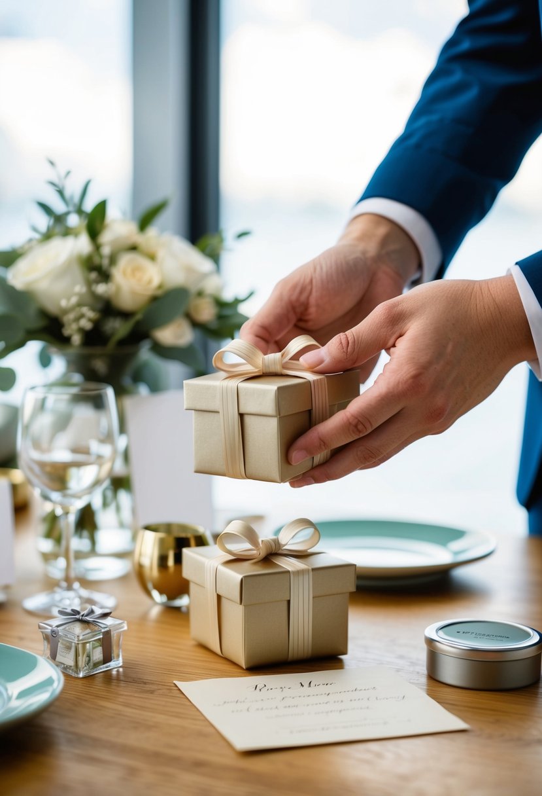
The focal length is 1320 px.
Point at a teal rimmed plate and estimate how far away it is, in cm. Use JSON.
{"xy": [402, 548], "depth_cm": 110.7}
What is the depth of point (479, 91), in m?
1.156
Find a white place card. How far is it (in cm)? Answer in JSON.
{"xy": [318, 707], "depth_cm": 78.2}
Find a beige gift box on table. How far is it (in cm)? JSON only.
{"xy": [269, 597], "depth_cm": 83.3}
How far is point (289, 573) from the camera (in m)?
0.836
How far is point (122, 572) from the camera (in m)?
1.069
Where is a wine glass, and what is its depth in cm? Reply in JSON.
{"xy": [68, 470], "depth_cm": 96.8}
